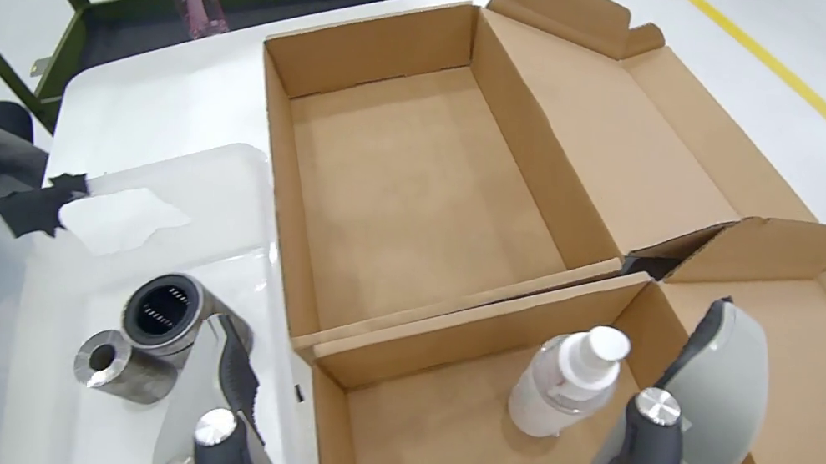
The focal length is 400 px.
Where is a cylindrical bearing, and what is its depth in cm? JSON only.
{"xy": [164, 313], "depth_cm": 26.0}
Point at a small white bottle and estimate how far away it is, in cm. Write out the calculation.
Location: (570, 380)
Edges: (534, 357), (606, 403)
Span in pixels = √((606 − 534)² + (403 − 357)²) = 85 px
True span ≈ 3.8 cm
Distance = focal length × true span / span in pixels = 400 × 3.8 / 85 = 17.9 cm
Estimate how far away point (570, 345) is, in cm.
16.8
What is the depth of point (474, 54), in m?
0.422
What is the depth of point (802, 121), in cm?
135.2
